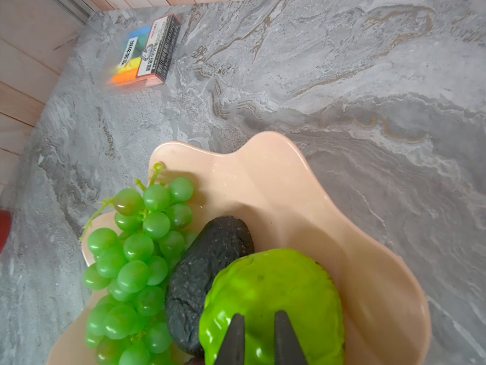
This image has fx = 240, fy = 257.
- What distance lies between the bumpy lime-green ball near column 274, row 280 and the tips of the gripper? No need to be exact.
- 2 cm
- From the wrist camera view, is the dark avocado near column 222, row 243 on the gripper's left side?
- yes
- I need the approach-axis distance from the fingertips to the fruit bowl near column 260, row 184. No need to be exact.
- 9 cm
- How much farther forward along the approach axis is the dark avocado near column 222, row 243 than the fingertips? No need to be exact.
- 7 cm
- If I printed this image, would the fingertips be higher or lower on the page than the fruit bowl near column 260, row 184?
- lower
